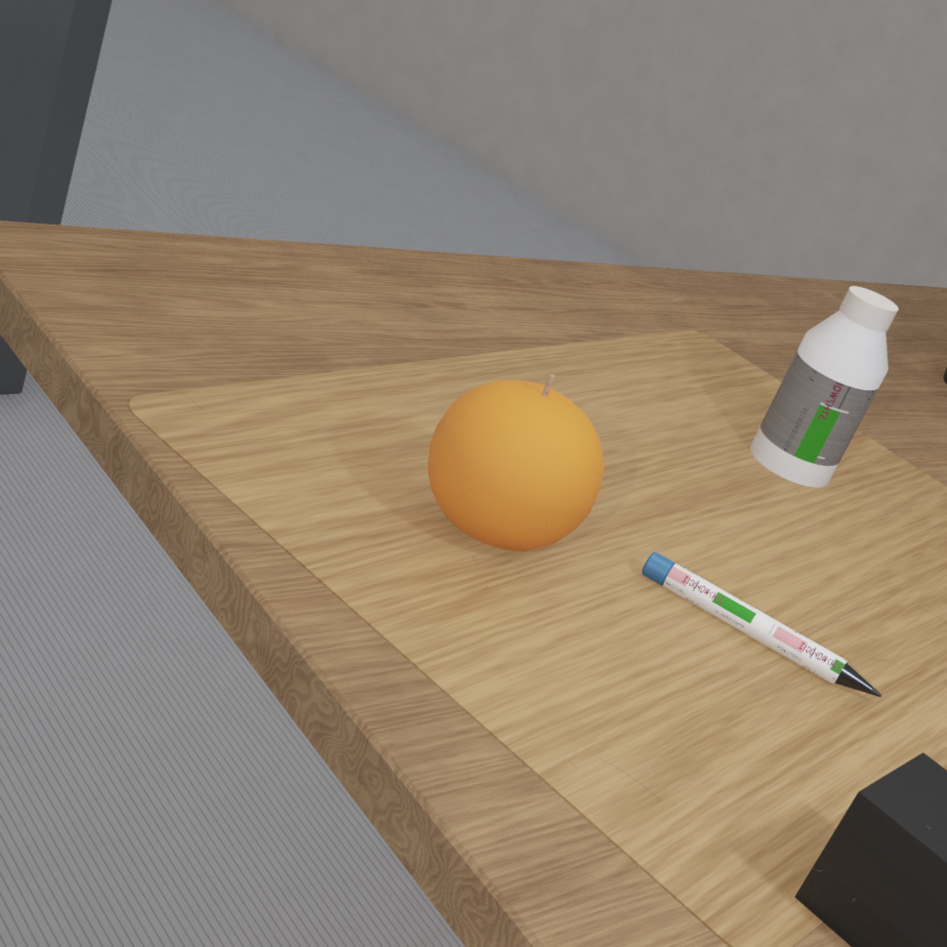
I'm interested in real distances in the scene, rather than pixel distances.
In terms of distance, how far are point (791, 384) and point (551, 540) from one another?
264 mm

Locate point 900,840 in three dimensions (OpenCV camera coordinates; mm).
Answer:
(144, 124, 492)

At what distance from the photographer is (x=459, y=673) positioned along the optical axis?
0.571m

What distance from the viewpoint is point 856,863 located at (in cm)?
50.4

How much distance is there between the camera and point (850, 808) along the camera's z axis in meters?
0.503

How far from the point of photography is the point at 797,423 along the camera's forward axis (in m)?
0.846

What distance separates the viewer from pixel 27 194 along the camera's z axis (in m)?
1.869

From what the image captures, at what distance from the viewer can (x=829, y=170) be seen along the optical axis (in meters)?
3.234

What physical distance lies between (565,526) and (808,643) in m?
0.126

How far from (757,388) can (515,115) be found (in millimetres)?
2914

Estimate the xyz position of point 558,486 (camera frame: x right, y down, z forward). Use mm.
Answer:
(37, 6, 628)

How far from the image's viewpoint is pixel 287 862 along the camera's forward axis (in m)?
1.428

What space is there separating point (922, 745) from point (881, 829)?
162mm

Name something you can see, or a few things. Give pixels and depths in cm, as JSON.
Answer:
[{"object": "marker", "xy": [754, 623], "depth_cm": 67.1}]

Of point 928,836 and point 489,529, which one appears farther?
point 489,529

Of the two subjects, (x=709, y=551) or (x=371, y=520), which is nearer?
(x=371, y=520)

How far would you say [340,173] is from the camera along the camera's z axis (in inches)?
133.18
